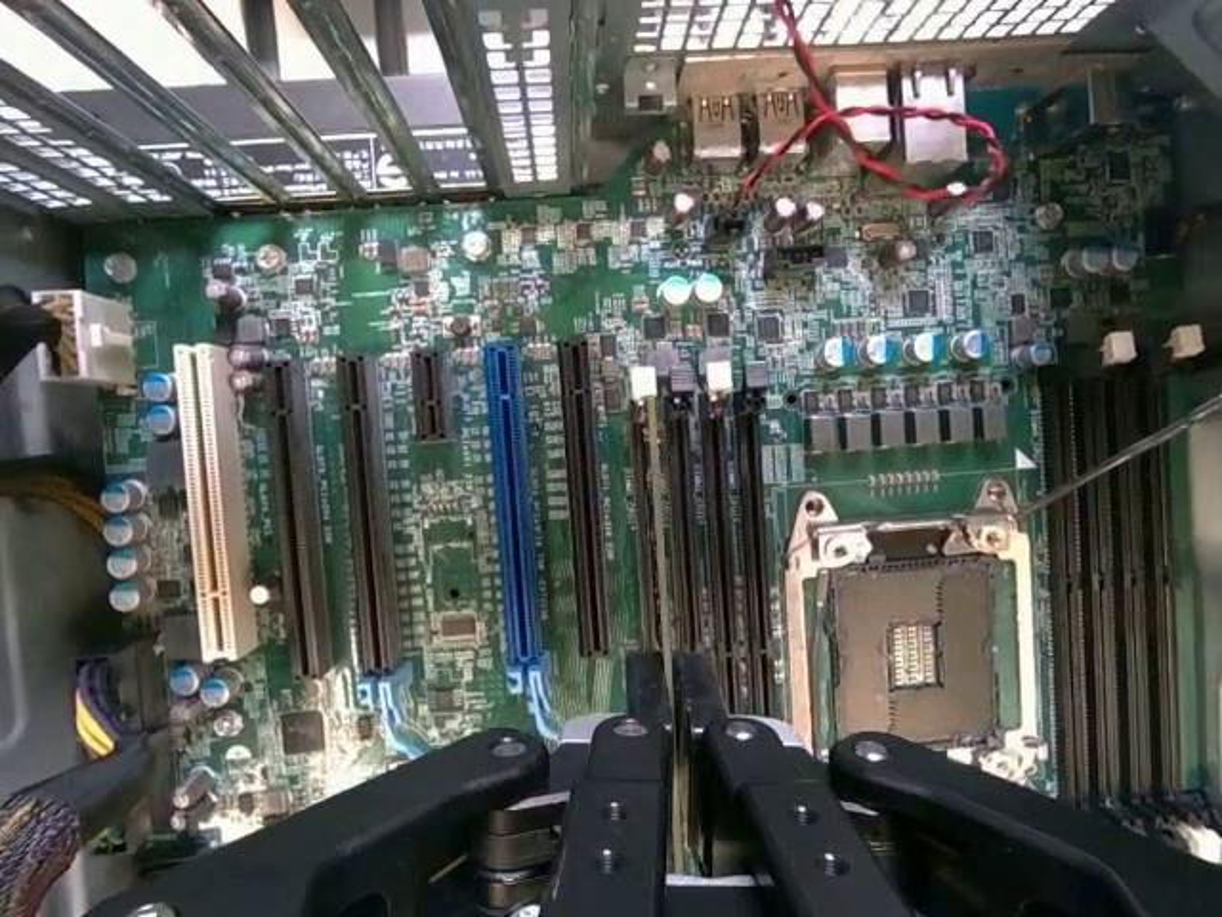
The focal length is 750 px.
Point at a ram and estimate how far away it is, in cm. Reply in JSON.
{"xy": [661, 574], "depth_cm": 22.2}
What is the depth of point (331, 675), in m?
0.220
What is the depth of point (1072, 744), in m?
0.230
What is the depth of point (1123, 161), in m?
0.228
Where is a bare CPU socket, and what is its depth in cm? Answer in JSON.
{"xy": [913, 650], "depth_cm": 22.7}
